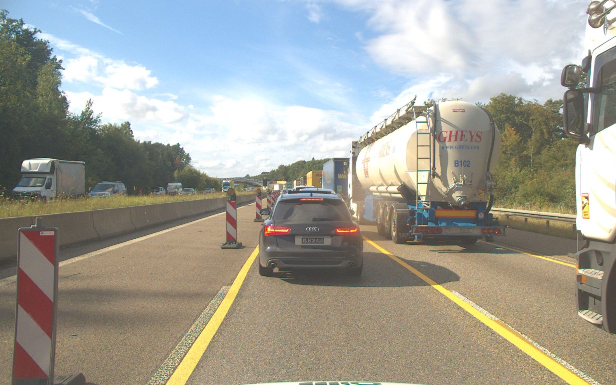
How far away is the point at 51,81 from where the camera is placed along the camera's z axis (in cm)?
5669

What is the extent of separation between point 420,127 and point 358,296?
6649 millimetres

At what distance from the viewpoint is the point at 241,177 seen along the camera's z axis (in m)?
13.7

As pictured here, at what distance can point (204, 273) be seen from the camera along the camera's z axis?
952 cm

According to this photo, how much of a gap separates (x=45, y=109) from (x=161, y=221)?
139 ft

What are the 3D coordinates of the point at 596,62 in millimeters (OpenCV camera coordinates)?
(2599, -1109, 4743)

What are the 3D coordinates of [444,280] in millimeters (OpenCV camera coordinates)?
(2257, 1495, 8882)

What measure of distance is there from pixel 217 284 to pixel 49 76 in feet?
194

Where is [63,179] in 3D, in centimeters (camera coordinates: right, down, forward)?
(-1871, -73, 3882)

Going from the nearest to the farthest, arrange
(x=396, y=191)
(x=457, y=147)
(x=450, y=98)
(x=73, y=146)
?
(x=457, y=147) → (x=450, y=98) → (x=396, y=191) → (x=73, y=146)

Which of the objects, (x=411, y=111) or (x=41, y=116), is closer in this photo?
(x=411, y=111)

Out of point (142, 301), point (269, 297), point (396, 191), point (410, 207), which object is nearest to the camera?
point (142, 301)

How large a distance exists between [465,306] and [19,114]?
5383 centimetres

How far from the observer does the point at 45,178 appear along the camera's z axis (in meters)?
37.9

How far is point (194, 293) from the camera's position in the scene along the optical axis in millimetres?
7482

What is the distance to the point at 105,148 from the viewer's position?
7951cm

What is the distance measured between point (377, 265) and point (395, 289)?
2509 mm

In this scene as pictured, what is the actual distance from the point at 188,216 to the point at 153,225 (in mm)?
6304

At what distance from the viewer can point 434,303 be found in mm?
7145

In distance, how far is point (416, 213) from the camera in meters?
15.2

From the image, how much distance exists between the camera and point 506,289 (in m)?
8.20

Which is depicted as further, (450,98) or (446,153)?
(450,98)

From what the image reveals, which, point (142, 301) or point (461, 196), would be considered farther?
point (461, 196)
